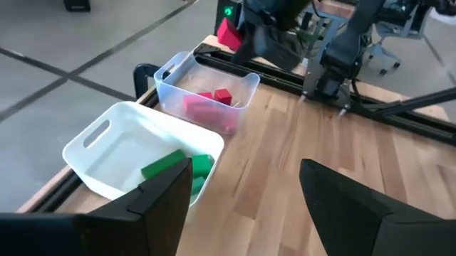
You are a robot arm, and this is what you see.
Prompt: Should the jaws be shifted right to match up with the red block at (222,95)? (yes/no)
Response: No

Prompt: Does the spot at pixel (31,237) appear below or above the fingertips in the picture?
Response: Below

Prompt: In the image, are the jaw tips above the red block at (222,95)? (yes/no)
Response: No

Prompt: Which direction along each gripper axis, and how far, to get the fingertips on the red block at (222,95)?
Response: Left 2.7 cm, down 4.6 cm and forward 40.8 cm

